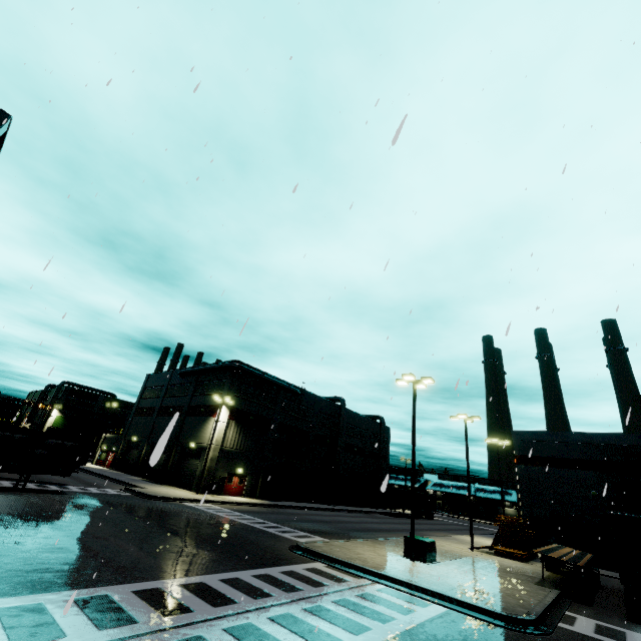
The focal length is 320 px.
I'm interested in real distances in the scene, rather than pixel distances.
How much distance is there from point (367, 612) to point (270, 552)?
6.90 meters

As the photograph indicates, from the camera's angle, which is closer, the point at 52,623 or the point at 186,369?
the point at 52,623

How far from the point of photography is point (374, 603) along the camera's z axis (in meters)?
10.6

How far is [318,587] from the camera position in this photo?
1127 cm

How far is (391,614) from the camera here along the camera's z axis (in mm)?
9867

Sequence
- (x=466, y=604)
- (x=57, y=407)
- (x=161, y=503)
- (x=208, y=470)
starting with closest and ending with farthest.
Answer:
(x=466, y=604)
(x=161, y=503)
(x=208, y=470)
(x=57, y=407)

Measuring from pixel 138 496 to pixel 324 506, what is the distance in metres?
25.8

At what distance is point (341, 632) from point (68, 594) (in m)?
6.79

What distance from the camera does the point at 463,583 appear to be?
13930 mm

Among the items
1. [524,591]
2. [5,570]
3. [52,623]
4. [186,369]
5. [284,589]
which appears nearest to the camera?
[52,623]

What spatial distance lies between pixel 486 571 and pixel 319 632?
47.1ft

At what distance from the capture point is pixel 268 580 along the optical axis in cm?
1116

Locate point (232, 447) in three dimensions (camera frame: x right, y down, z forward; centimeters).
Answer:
(-1028, 1486, 3759)

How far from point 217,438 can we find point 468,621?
30679 mm

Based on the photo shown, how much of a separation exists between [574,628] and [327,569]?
29.6ft

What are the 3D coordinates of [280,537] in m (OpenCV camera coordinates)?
(-2.35, 12.91, 19.08)

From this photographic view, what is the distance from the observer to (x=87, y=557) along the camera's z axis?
10.5 metres

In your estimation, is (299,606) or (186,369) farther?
(186,369)

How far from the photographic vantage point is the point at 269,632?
755cm

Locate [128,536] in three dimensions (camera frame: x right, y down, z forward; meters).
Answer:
(-8.32, 9.36, 13.91)

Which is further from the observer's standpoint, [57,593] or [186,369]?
[186,369]

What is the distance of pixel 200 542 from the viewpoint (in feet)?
48.8

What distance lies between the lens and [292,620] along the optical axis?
329 inches
